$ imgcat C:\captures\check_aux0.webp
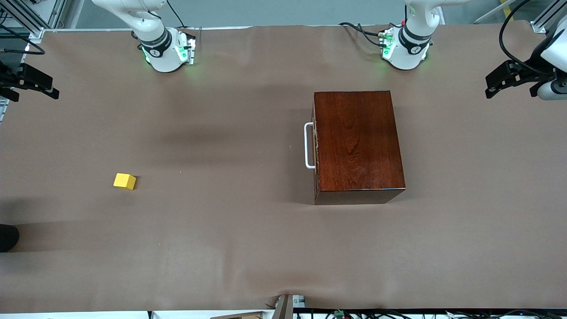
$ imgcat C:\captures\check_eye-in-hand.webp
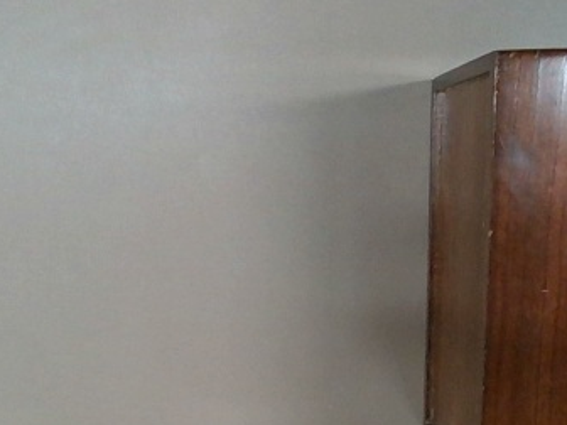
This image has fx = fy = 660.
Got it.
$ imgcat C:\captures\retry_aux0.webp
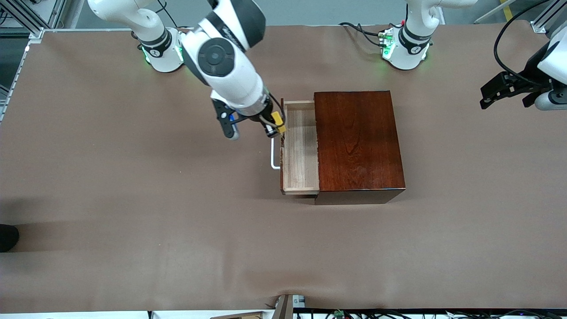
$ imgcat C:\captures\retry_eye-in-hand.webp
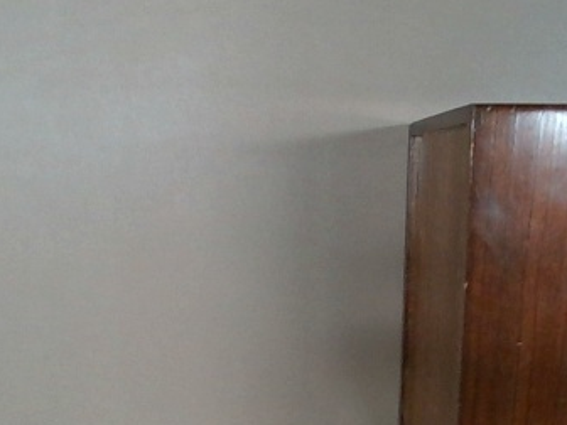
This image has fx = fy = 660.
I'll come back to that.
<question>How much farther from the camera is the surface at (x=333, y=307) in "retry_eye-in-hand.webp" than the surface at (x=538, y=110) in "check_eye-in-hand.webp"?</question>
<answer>0.220m.</answer>
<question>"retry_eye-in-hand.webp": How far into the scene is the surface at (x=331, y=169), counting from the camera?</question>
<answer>About 0.625m.</answer>
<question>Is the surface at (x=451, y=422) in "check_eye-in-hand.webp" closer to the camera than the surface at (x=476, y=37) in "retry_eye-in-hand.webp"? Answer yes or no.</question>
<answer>Yes.</answer>
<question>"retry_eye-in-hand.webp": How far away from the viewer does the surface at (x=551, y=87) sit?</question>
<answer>About 0.618m.</answer>
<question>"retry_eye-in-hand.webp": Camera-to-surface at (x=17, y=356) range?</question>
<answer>About 0.639m.</answer>
